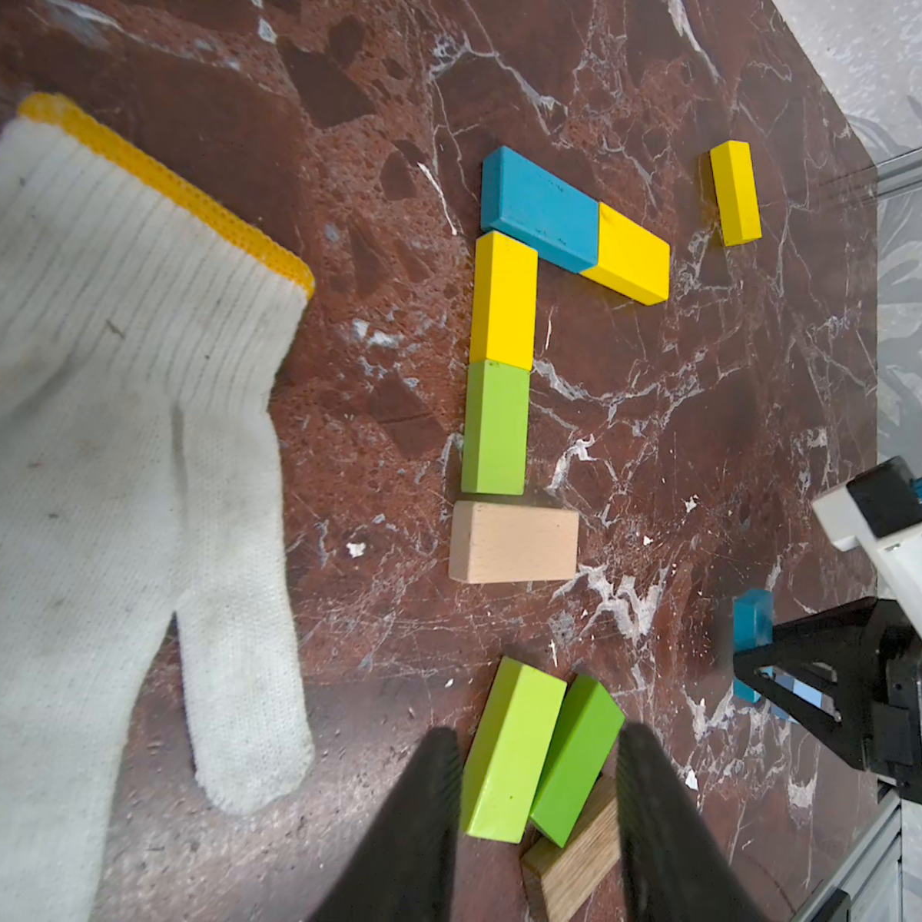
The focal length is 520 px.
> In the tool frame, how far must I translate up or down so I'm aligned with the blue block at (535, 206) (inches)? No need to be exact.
Up by 3 inches
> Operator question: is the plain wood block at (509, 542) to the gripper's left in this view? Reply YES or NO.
YES
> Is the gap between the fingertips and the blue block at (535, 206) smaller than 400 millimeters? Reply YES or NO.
YES
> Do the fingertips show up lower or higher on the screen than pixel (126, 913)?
Higher
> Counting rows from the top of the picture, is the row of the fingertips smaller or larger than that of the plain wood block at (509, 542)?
Larger
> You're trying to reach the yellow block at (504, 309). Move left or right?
Left
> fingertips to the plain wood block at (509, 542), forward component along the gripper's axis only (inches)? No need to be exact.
4 inches
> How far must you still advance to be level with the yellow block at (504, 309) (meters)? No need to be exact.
0.15 meters
